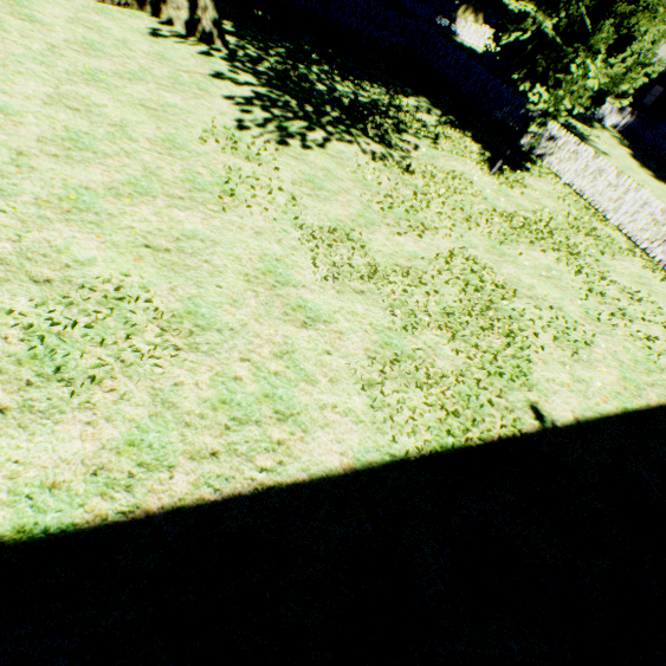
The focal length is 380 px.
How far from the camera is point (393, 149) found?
11.1m

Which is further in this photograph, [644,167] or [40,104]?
[644,167]

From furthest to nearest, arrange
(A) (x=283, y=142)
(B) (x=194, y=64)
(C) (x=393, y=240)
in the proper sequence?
(B) (x=194, y=64), (A) (x=283, y=142), (C) (x=393, y=240)

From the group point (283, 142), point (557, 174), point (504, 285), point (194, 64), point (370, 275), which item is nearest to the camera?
point (370, 275)

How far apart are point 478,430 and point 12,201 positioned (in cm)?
646

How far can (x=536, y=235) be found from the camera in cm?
1000

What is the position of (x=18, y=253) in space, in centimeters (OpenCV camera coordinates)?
(-347, -88, 402)

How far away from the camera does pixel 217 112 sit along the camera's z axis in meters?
7.84

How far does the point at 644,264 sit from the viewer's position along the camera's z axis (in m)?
11.6

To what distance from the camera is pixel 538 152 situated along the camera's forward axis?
15.2m

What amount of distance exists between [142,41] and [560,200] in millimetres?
13152

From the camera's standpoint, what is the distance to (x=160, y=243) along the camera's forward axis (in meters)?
4.90

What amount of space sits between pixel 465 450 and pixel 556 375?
276cm

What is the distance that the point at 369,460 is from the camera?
411 centimetres

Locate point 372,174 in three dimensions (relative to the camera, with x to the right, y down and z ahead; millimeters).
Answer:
(924, -3797, 8942)

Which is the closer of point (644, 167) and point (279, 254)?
point (279, 254)

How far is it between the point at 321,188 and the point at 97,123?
3980 mm

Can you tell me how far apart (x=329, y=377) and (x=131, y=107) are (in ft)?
20.9

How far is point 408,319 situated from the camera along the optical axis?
578cm

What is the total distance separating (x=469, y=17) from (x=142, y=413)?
54.3 metres

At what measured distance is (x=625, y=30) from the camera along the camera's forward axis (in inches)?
348

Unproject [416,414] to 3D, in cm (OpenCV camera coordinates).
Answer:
(103, 100, 476)

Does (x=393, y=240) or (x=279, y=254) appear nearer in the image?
(x=279, y=254)
